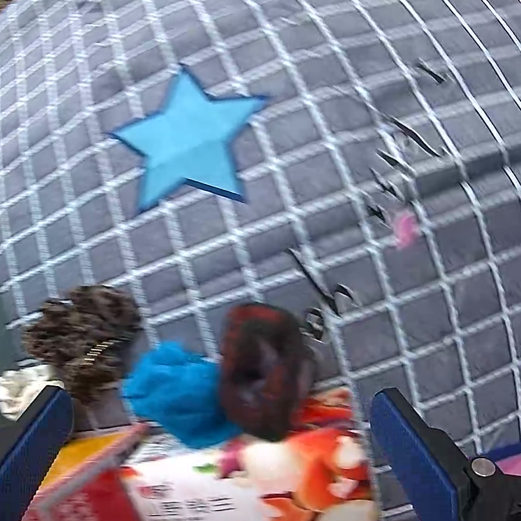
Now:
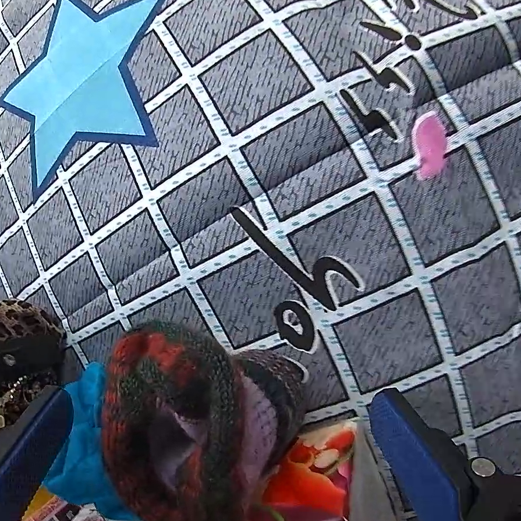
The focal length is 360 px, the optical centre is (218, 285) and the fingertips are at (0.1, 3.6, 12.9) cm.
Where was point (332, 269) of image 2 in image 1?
[341, 292]
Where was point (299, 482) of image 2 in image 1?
[319, 411]
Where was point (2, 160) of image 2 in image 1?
[106, 179]
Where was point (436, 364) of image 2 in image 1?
[396, 355]
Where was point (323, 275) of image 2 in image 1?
[336, 295]
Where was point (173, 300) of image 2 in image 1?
[240, 301]
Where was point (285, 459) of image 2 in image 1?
[305, 405]
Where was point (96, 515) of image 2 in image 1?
[159, 449]
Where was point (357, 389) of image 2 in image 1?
[348, 368]
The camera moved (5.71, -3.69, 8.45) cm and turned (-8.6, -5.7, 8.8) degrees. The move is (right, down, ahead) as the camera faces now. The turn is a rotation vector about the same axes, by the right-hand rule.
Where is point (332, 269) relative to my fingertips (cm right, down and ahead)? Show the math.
Match in image 1: (341, 292)
Lens distortion: small
With the camera's turn undone = (341, 292) rotated by (8.6, 5.7, -8.8) degrees = (380, 214)
Shift in y = 214 − 269 = -55 px
Pixels from centre = 214 − 285 = -71 px
Depth = (focal length × move down − pixels from centre × move ahead) / shift = (360 × (-3.69) − (-71) × 8.45) / (-55) = (-1328.4 − (-599.95)) / (-55) = -728.45 / (-55) = 13.2 cm
Right of the camera = (x − centre x) × depth / focal length = (332 − 218) × 13.2 / 360 = 4.2 cm
Down from the camera = (y − centre y) × depth / focal length = (269 − 285) × 13.2 / 360 = -0.6 cm
Offset = (right, down, depth) − fingertips = (4.2, -0.6, 13.2) − (0.1, 3.6, 12.9) = (4.1, -4.2, 0.3) cm
Is that point where the fingertips would close? no
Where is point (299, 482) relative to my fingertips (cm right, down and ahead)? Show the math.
Match in image 1: (319, 411)
Lens distortion: too large to triangulate
Depth ≈ 11.1 cm
Right of the camera ≈ 2.8 cm
Down from the camera ≈ 6.9 cm
Offset = (right, down, depth) − fingertips = (2.8, 6.9, 11.1) − (0.1, 3.6, 12.9) = (2.7, 3.3, -1.8) cm
Is that point where the fingertips would close? no
